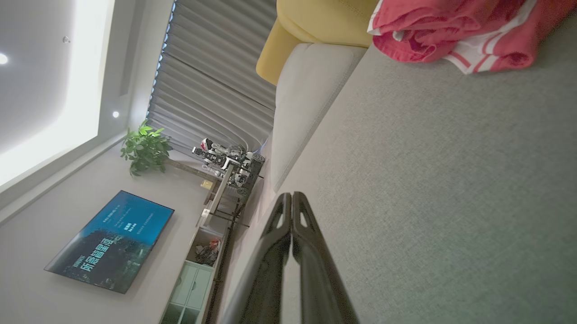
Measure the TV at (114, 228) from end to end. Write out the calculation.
Physical span ≈ 110.1 cm
Edge pixels: (84, 281), (135, 195)
Apparent span = √((135 − 84)² + (281 − 195)²) = 100 px
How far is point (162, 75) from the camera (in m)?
3.566
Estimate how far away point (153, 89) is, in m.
3.586
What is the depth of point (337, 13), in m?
0.550
